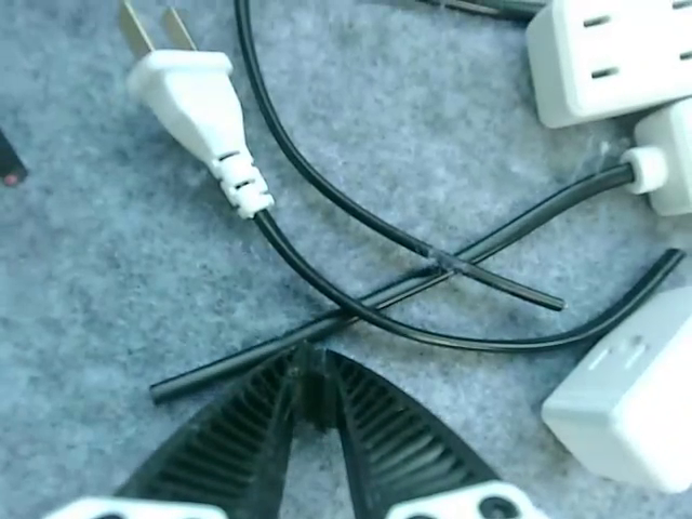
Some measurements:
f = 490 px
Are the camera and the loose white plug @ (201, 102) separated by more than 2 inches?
Yes
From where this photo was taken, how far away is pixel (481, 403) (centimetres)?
12.2 centimetres
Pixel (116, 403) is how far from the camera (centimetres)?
11.2 centimetres
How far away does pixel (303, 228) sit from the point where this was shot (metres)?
0.122 metres
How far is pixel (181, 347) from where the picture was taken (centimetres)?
11.5 centimetres
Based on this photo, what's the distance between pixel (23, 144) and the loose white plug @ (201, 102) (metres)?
0.047 metres
